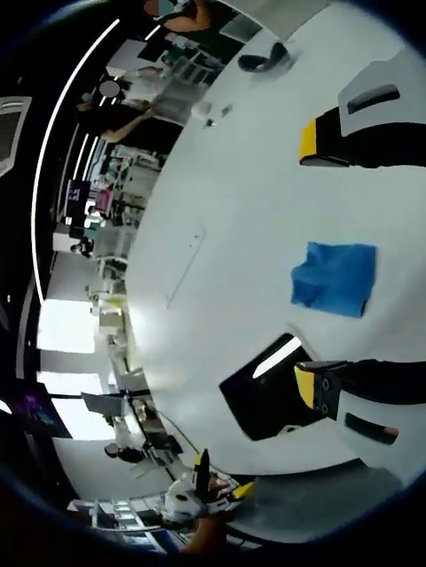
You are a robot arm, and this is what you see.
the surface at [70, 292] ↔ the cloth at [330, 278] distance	6.26 m
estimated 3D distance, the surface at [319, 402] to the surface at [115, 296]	4.17 m
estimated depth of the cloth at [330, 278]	0.20 m
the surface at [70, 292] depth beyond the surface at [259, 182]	4.05 m
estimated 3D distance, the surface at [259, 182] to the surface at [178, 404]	0.67 m
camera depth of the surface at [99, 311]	3.70 m
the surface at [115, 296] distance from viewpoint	3.56 m
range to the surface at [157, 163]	2.08 m
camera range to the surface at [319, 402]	0.07 m
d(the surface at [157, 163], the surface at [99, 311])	3.48 m
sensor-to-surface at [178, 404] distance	0.50 m
